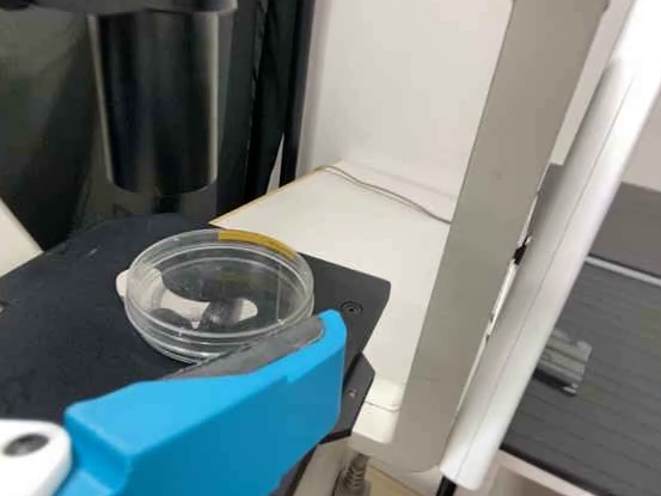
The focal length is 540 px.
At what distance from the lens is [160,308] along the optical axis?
0.879ft

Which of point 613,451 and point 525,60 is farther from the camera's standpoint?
point 613,451

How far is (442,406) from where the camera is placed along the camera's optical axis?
22.0 cm

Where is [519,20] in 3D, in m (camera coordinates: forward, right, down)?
(0.154, 0.054, -0.064)

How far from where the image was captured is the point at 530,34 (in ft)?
0.505

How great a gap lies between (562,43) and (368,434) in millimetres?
171

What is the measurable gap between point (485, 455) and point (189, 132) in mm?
179

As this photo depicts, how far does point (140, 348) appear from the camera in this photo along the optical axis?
10.05 inches

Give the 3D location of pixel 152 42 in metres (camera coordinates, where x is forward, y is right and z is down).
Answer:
(0.196, -0.064, -0.074)

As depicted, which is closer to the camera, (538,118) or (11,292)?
(538,118)

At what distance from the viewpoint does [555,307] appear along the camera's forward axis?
0.210m

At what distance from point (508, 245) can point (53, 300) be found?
0.227 metres

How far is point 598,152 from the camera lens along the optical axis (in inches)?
7.39

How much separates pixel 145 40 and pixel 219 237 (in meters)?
0.135

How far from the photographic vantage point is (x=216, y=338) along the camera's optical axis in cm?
24.9

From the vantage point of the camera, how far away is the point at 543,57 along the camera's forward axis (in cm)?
15.4

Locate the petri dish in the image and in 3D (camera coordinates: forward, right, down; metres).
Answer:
(221,291), at (0.294, -0.059, 0.023)
